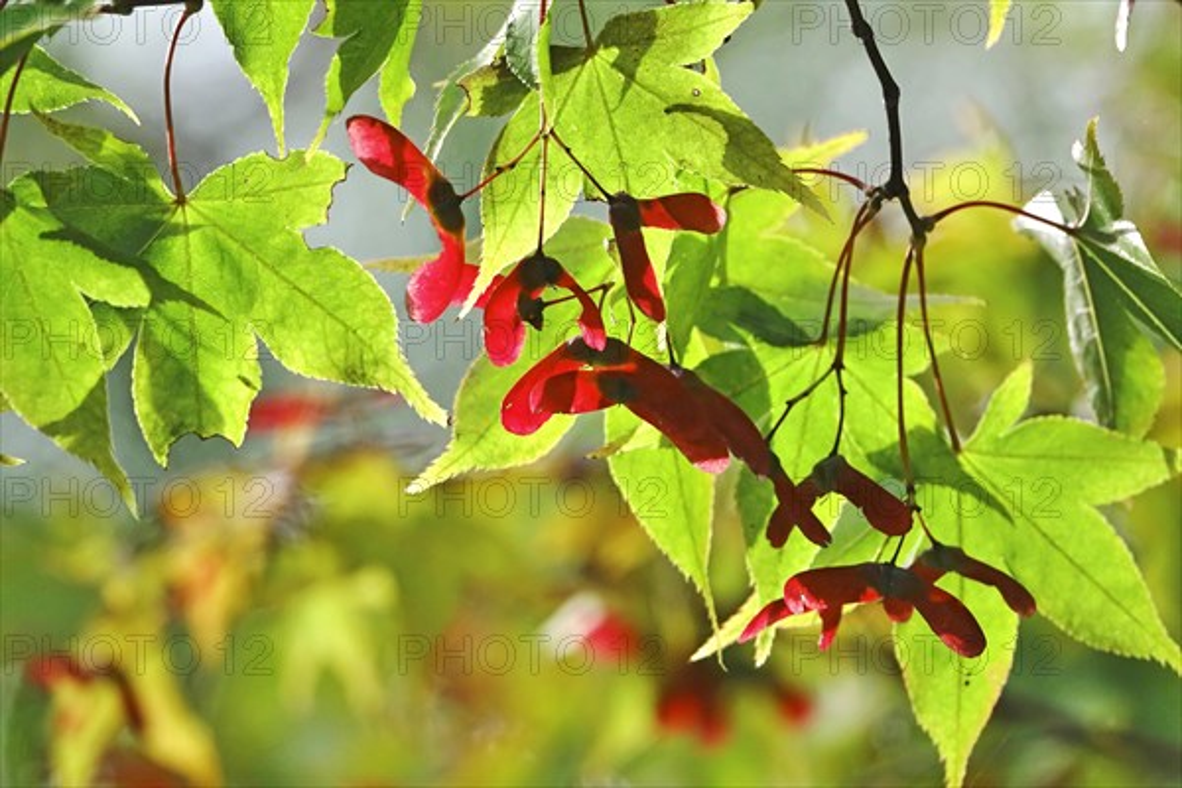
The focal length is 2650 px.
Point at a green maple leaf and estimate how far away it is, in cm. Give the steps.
Pixel: (231, 286)
Endpoints: (54, 129), (440, 420)
Apparent size = √((440 − 54)² + (420 − 129)²) = 483 px
True size ≈ 6.9 cm
Depth = focal length × true size ÷ apparent size = 2650 × 6.9 ÷ 483 = 37.9 cm
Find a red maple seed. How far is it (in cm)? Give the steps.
Pixel: (871, 590)
Endpoints: (759, 611), (972, 613)
Apparent size = √((972 − 759)² + (613 − 611)²) = 213 px
True size ≈ 2.9 cm
Depth = focal length × true size ÷ apparent size = 2650 × 2.9 ÷ 213 = 36.1 cm
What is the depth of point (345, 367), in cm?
37.3
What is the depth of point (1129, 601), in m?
0.398
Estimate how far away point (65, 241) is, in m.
0.368
